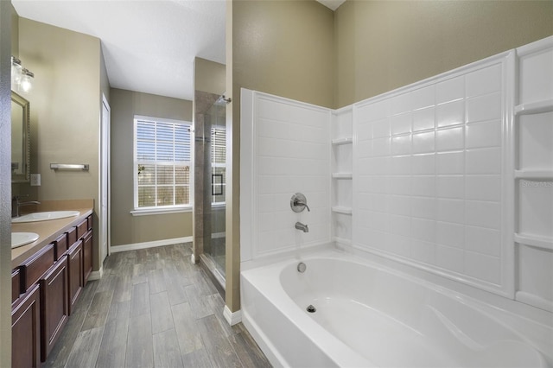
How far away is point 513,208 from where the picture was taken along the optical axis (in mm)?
1151

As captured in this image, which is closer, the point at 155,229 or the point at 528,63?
the point at 528,63

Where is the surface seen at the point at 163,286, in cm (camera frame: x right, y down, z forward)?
(-125, 114, 243)

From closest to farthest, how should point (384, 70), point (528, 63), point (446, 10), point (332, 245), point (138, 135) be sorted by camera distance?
point (528, 63) → point (446, 10) → point (384, 70) → point (332, 245) → point (138, 135)

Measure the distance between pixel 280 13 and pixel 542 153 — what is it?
81.1 inches

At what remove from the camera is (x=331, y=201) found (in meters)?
2.23

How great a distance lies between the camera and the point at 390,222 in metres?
1.75

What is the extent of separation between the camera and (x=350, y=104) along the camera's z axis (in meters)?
2.08

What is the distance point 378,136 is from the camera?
182 cm

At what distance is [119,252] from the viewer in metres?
3.51

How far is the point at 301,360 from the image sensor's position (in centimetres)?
112

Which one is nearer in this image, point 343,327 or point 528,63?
point 528,63

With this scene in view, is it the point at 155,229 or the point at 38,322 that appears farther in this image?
the point at 155,229

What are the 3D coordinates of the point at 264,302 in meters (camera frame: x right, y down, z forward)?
(-0.08, 0.79, 1.45)

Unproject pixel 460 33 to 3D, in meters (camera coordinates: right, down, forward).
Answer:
(1.14, -0.93, 1.36)

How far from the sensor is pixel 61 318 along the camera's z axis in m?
1.62

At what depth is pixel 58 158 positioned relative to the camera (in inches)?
93.2

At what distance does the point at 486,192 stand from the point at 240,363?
71.4 inches

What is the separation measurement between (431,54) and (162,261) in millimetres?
3734

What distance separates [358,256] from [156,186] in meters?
3.58

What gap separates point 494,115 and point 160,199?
173 inches

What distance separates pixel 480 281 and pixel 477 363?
42 centimetres

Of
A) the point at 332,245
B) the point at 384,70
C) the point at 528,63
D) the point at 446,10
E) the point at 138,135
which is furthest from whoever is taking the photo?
the point at 138,135
